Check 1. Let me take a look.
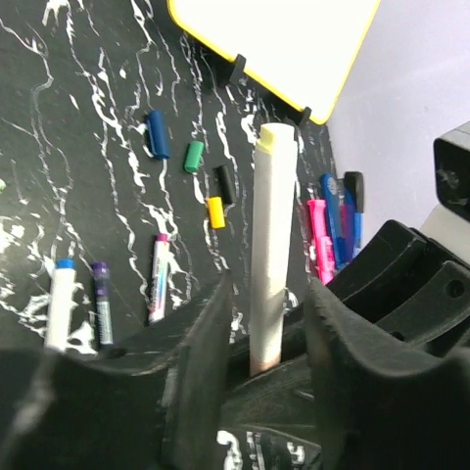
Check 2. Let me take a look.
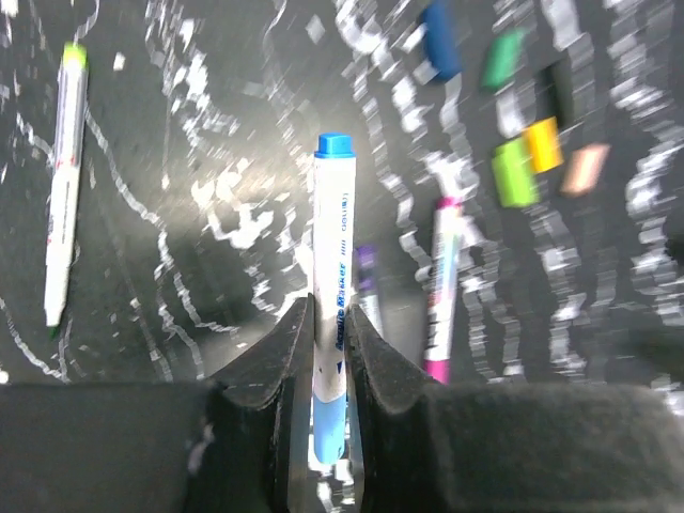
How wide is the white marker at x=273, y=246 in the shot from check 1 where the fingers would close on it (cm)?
1.3 centimetres
